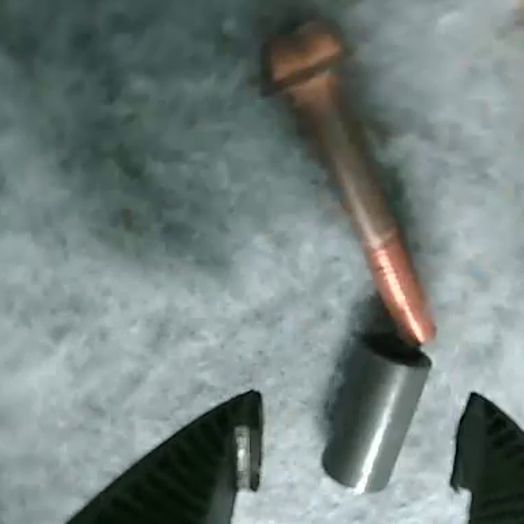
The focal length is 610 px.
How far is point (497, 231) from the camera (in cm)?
14.9
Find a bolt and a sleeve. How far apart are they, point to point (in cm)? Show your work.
Bolt: at (341, 158), depth ≈ 13.4 cm
Sleeve: at (375, 411), depth ≈ 14.6 cm
Offset in the image plane ≈ 5.8 cm
Depth offset = 14.6 - 13.4 = 1.2 cm
Total distance = √(offset in the image plane² + depth offset²) = √(5.8² + 1.2²) = 5.9 cm
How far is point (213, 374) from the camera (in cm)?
14.9
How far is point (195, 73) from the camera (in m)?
0.13
